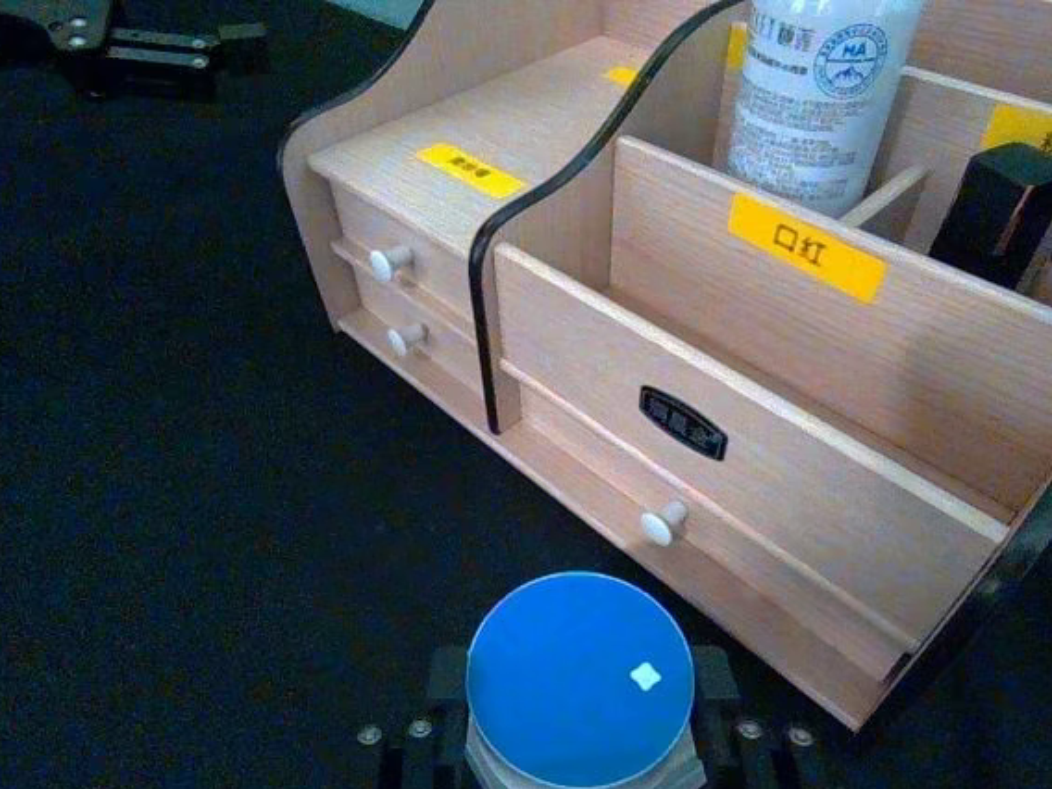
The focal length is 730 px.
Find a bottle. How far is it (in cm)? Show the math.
Pixel: (823, 63)
Edges: (741, 90), (889, 110)
Size in the image = sqrt((889 - 741)**2 + (110 - 90)**2) = 149 px
True size ~ 4.2 cm
Distance = focal length * true size / size in the image = 730 * 4.2 / 149 = 20.6 cm
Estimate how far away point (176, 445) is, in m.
0.300
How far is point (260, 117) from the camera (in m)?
0.501
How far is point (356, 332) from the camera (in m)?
0.332
